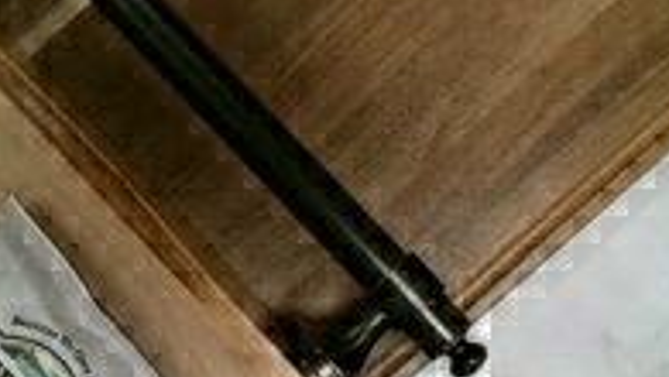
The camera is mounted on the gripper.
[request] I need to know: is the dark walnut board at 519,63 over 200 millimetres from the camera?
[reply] yes
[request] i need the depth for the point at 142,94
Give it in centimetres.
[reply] 47.5 centimetres
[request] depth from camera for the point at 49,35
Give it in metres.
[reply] 0.479 metres
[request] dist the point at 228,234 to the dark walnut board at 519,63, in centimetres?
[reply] 15.0 centimetres
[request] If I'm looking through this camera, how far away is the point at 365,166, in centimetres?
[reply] 47.0 centimetres
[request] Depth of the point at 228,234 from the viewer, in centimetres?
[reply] 46.9 centimetres
